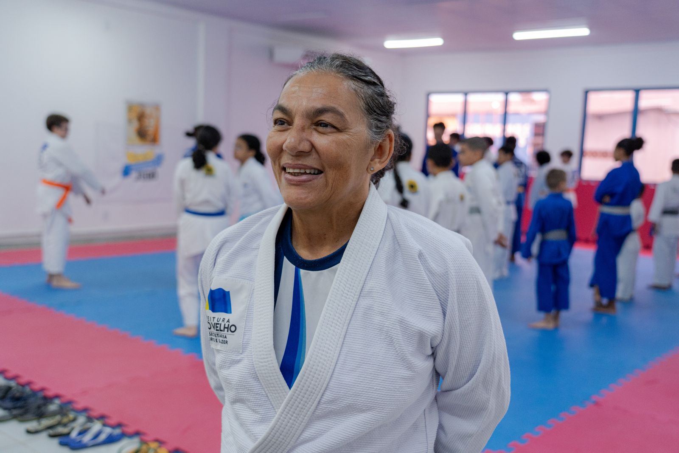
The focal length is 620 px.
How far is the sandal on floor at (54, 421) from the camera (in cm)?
327.3
